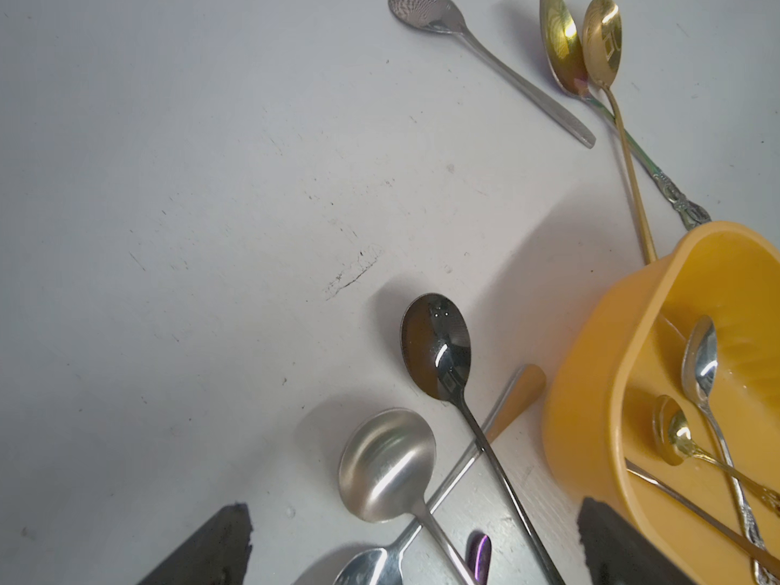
The left-right offset of the black spoon at (437, 346) with respect to the end effector is 2 cm to the right.
The distance separating the shiny silver spoon at (368, 576) from the fingertips is 10 cm.
The gap from the gripper tips to the matte silver spoon at (385, 464) is around 7 cm.
The approach depth from the fingertips to the black spoon at (437, 346) is about 9 cm.
